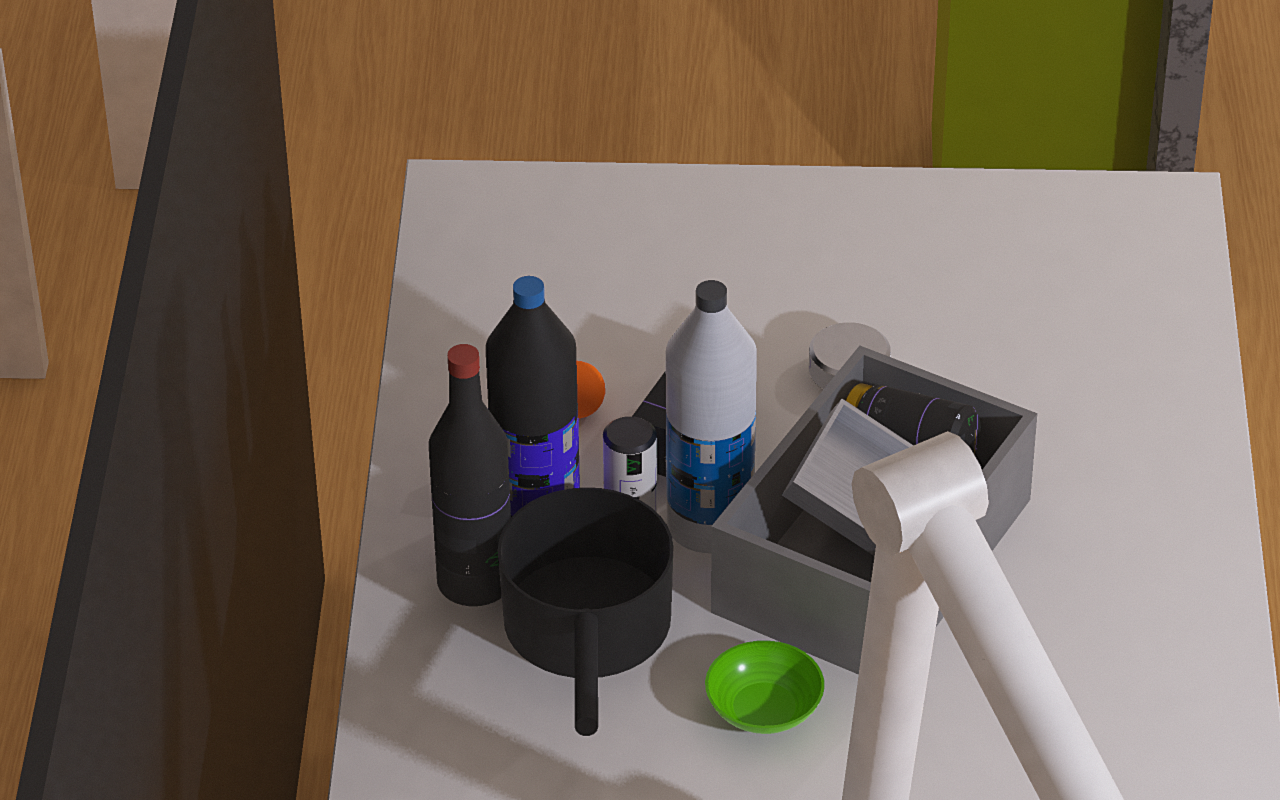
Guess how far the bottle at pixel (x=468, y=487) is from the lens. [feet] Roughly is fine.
12
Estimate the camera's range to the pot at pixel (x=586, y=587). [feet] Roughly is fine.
13
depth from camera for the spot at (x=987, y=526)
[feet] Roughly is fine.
13
